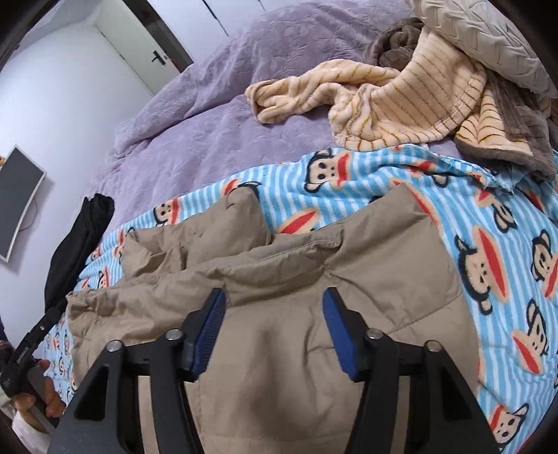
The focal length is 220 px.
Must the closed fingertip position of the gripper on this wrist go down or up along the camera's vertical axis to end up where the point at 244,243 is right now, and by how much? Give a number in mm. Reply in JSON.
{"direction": "up", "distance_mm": 31}

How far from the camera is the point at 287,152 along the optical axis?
342 millimetres

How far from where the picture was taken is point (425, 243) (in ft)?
0.457

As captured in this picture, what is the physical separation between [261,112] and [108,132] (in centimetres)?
204.0

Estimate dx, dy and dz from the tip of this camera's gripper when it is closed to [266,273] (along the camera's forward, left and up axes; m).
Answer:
(0.041, 0.007, 0.008)

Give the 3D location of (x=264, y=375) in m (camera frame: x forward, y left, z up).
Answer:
(0.129, 0.006, -0.098)

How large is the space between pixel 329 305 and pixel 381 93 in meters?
0.317

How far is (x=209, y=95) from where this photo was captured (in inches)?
21.91

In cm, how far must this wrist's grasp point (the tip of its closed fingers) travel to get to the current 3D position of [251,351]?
5.2

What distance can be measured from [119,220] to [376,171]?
582 mm

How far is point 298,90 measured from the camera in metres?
0.324

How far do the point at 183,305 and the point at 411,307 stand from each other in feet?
0.623

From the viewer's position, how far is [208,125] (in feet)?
1.620

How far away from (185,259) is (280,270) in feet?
0.456

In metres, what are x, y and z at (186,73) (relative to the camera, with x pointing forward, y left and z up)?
(0.570, 0.328, 0.617)

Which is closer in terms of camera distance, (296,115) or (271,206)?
(271,206)

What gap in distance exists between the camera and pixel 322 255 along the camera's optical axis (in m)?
0.176

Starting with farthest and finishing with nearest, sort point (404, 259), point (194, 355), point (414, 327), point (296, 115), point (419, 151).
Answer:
point (296, 115)
point (419, 151)
point (404, 259)
point (414, 327)
point (194, 355)

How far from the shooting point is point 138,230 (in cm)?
30.5

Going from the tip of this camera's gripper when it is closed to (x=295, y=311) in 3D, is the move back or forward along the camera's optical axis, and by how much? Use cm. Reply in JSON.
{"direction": "forward", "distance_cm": 3.3}

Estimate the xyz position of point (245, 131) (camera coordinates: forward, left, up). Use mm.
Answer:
(426, 62, 234)

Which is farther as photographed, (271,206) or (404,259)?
(271,206)

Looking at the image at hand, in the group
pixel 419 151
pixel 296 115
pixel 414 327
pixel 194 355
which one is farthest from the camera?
pixel 296 115

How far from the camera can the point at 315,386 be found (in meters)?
0.117

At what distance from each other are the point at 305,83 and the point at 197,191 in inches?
10.60

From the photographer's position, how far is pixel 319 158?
27.4 cm

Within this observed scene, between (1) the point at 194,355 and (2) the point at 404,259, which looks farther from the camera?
(2) the point at 404,259
